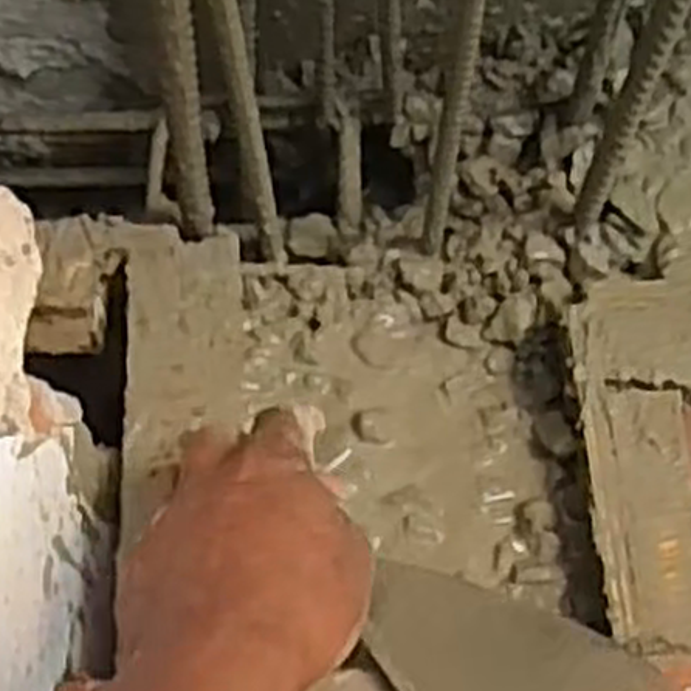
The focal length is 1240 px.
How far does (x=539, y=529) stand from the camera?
1.934 feet

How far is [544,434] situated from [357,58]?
10.37 inches

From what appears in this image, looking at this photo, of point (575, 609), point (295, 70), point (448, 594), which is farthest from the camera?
point (295, 70)

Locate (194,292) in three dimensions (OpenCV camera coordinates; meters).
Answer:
(-0.073, -0.026, 0.608)

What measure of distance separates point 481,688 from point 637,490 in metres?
0.133

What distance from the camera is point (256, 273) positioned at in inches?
26.17

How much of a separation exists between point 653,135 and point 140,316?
294mm

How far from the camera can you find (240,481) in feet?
1.314

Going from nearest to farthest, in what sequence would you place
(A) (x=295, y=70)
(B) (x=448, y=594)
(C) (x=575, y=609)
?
(B) (x=448, y=594) → (C) (x=575, y=609) → (A) (x=295, y=70)

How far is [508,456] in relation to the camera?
0.614m

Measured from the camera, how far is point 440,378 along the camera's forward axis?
634 mm

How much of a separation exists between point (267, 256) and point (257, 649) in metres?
0.353

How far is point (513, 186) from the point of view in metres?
0.675

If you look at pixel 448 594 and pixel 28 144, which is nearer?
pixel 448 594

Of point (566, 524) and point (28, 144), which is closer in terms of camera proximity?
point (566, 524)

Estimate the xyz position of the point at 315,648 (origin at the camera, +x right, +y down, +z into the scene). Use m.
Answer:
(-0.009, 0.087, 0.357)

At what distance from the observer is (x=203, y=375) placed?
594mm

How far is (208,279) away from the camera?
2.005 feet

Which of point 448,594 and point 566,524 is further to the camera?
point 566,524

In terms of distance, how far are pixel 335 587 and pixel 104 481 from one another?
0.765 ft

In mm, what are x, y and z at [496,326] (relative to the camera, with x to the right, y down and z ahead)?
(79, -10, 644)

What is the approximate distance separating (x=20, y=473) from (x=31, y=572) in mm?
40

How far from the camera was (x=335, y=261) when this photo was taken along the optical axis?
2.239 ft
